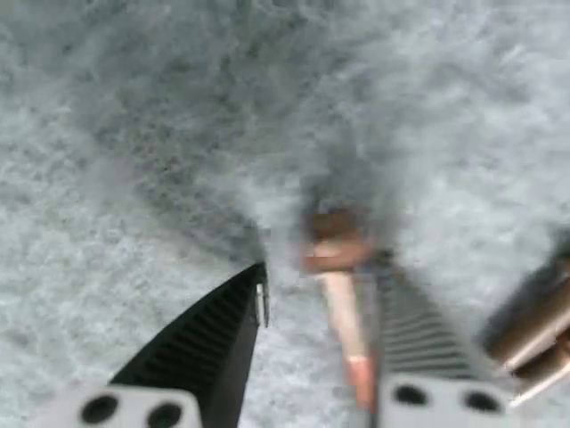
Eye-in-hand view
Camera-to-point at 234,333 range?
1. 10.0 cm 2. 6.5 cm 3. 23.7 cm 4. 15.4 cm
1

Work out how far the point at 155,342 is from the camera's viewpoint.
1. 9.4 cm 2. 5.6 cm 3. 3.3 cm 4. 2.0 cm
1

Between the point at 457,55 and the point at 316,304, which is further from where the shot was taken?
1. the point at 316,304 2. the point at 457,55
1

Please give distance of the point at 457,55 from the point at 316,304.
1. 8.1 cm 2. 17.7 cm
1

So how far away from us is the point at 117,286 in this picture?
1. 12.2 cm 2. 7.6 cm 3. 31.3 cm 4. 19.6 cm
1

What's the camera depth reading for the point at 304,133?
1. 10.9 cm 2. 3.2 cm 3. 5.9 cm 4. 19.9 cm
1

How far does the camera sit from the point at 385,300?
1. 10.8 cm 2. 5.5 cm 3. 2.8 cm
1

